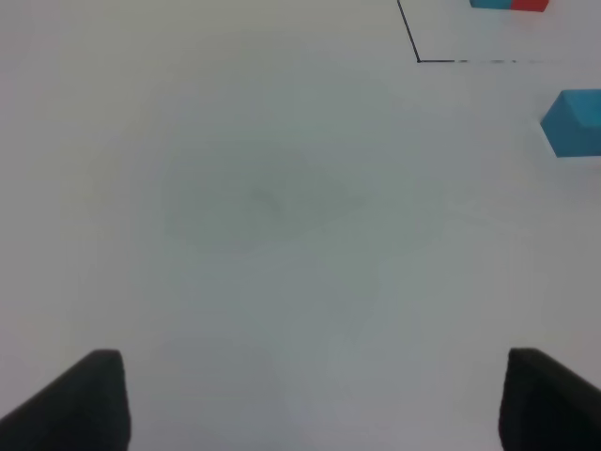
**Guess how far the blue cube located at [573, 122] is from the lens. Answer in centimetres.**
44.7 cm

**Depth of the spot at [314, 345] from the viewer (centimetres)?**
35.3 cm

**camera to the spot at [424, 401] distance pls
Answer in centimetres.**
33.9 cm

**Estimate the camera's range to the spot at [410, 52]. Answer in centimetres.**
53.6 cm

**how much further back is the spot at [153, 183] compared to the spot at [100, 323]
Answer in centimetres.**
6.8 cm

